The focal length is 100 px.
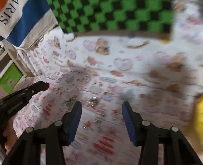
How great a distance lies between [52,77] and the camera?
328 millimetres

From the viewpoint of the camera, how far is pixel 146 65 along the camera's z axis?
0.161 meters

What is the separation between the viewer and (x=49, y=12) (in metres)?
0.178

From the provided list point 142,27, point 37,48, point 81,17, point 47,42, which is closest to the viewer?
point 142,27

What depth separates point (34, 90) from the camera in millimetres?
173

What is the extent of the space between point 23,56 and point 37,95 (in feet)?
0.928

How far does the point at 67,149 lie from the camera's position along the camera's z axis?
0.531 feet

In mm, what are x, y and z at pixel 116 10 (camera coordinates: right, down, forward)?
(17, -79, 92)

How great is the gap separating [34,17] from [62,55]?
0.135 m

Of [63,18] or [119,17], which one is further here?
[63,18]

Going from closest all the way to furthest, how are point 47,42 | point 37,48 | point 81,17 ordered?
point 81,17, point 47,42, point 37,48

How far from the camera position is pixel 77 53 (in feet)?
0.724

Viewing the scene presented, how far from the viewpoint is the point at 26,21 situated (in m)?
0.179

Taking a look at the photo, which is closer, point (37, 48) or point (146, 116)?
point (146, 116)

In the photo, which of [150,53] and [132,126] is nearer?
[132,126]

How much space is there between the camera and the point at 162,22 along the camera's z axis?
0.078 metres

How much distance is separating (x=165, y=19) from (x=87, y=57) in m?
0.169

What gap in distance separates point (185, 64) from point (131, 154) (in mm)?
170

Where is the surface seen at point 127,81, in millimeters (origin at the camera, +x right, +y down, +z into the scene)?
(59, -3, 229)

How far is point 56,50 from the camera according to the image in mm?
256

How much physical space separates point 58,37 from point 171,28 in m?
0.224

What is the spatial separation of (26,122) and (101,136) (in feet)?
0.756

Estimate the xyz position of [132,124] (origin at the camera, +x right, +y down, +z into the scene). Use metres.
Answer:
(0.026, 0.036, 0.081)
